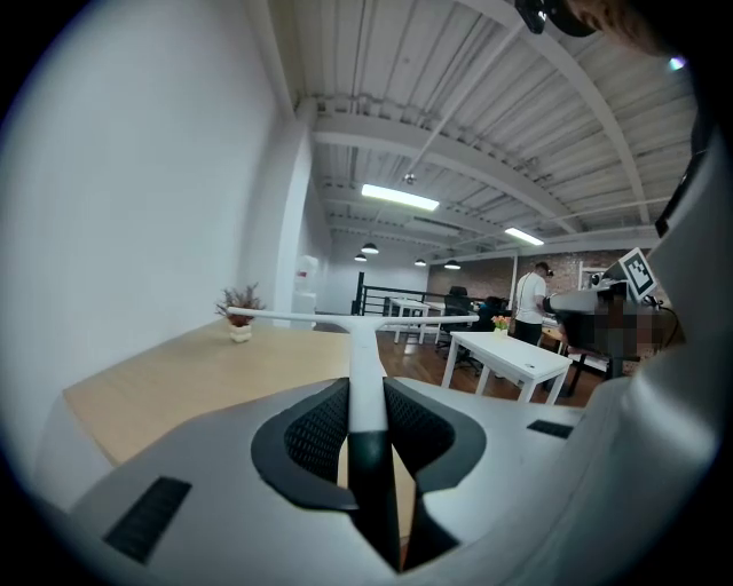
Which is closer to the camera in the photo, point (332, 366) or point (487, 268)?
point (332, 366)

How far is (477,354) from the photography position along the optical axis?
111.3 cm

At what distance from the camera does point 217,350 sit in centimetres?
59.7

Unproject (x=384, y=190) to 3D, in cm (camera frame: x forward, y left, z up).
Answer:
(220.7, -25.0, 141.9)

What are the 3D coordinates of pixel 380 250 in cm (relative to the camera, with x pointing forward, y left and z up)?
(538.6, -46.0, 133.0)

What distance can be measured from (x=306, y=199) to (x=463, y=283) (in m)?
5.649

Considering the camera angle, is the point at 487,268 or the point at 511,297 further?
the point at 487,268

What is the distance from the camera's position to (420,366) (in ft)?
7.644

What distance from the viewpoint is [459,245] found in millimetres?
5145

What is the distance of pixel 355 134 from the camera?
1.432 meters

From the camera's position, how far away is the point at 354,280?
17.717 feet

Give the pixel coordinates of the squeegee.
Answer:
(362, 345)

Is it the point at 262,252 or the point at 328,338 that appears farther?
the point at 262,252

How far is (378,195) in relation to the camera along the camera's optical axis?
2.350 meters

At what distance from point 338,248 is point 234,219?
14.469ft

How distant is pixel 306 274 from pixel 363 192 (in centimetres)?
143.6

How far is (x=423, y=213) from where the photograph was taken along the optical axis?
3.598m

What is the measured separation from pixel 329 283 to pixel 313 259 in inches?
132.56

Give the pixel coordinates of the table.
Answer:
[184, 373]
